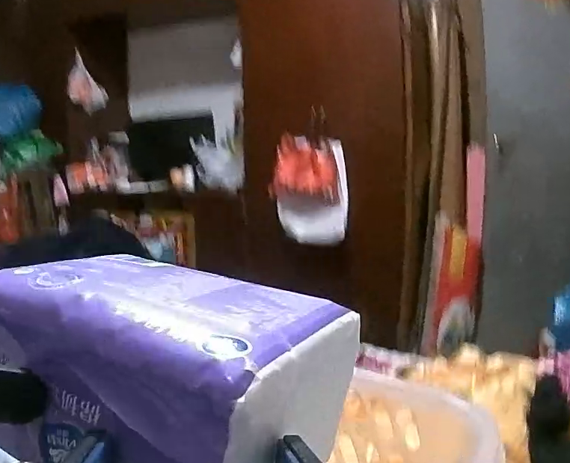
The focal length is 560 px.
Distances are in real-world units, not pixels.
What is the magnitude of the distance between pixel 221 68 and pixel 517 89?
5.361ft

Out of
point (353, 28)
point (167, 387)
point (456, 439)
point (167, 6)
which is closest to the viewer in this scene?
point (167, 387)

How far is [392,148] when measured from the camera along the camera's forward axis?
233.4cm

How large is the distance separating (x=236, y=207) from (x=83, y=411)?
2.58m

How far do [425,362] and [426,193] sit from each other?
4.542ft

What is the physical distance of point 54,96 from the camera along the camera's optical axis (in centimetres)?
308.5

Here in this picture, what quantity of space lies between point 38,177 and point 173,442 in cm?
318.8

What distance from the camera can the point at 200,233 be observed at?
110.91 inches

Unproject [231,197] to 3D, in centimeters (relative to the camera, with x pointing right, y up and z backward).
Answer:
(-25.7, 16.5, -271.5)

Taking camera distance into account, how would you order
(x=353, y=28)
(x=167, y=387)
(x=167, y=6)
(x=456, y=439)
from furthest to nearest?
(x=167, y=6) > (x=353, y=28) > (x=456, y=439) > (x=167, y=387)

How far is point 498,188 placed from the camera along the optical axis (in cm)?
245.1

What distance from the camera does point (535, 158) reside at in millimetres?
2370

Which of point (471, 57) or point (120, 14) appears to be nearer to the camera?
point (471, 57)

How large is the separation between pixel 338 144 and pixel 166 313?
7.630ft

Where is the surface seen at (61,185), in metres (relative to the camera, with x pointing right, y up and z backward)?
(-1.281, 0.290, -3.067)

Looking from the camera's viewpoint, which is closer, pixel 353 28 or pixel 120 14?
pixel 353 28

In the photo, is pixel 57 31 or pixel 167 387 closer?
pixel 167 387

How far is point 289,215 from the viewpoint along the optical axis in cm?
250.7

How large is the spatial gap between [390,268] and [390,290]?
0.10m

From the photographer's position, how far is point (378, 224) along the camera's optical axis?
240.3 centimetres

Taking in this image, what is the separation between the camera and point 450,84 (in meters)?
2.53

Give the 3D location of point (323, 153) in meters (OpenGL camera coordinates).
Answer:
(0.170, 0.337, -2.408)

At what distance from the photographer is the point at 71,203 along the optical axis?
3.07m
